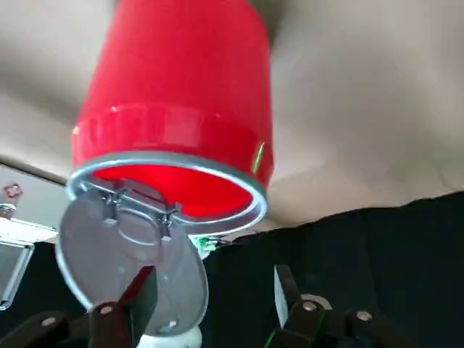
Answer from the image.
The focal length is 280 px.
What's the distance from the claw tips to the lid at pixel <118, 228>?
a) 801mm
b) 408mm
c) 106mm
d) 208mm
c)
